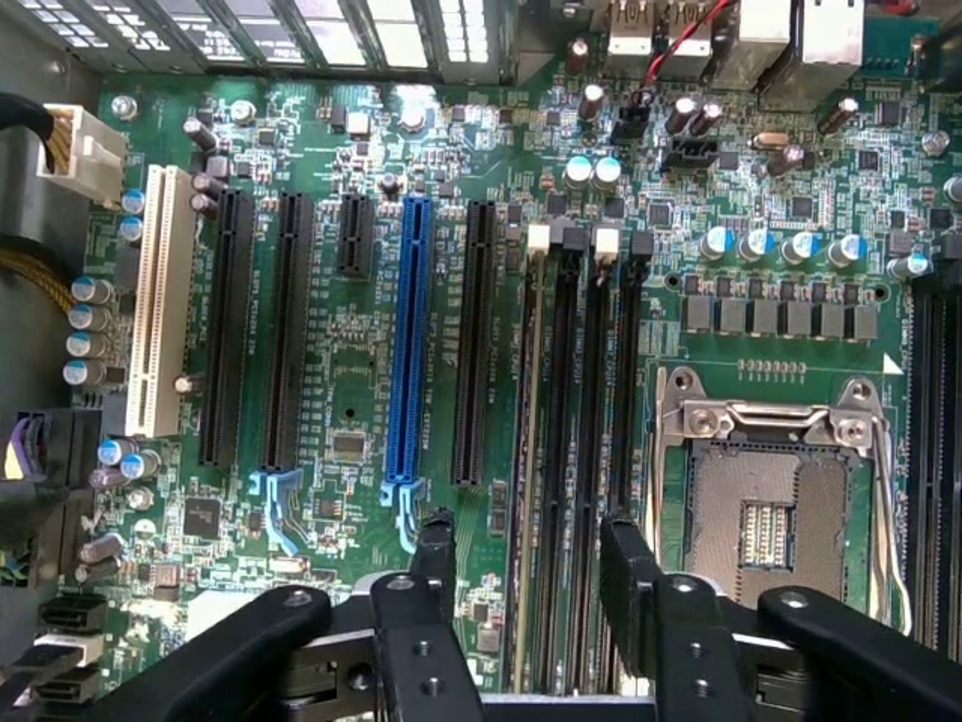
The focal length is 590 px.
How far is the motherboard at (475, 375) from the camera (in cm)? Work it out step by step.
Real size ≈ 24.6 cm
Opposite edges: (123, 377), (907, 374)
Size in the image = √((907 - 123)² + (377 - 374)²) = 784 px
Depth = focal length × real size / size in the image = 590 × 24.6 / 784 = 18.5 cm
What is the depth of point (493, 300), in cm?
19.3
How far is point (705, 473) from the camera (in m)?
0.186
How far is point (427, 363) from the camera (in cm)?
19.4
